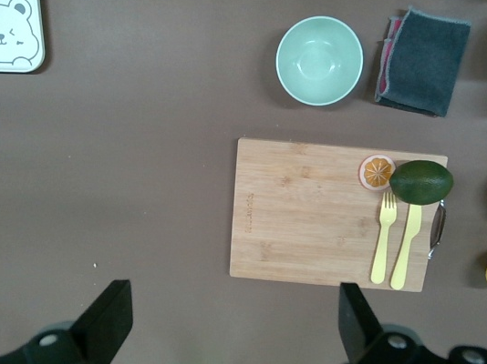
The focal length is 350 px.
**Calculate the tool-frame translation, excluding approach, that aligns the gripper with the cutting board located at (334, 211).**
right by 130 millimeters, then down by 65 millimeters

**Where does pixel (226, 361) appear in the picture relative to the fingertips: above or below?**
below

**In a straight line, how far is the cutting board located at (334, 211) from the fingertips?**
about 423 millimeters

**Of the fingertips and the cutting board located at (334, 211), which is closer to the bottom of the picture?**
the fingertips

